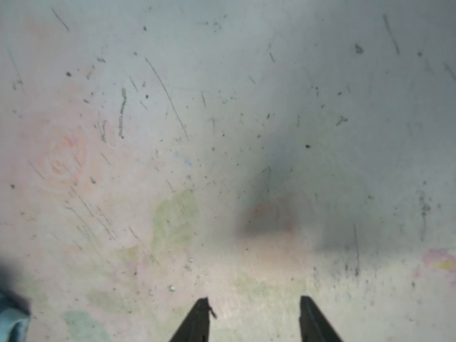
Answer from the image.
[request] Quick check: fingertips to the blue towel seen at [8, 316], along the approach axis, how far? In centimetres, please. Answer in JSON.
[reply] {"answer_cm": 3.9}
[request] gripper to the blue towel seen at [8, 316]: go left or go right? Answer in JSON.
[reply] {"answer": "left"}
